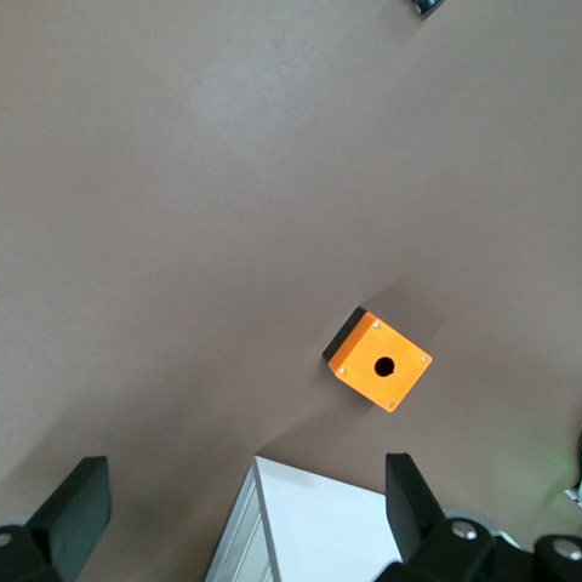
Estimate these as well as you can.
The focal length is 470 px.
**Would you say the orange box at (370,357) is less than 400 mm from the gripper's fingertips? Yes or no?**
yes

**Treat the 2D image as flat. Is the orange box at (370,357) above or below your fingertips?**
above

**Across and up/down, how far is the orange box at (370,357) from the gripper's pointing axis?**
right: 106 mm, down: 40 mm

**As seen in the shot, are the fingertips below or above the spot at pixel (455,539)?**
above

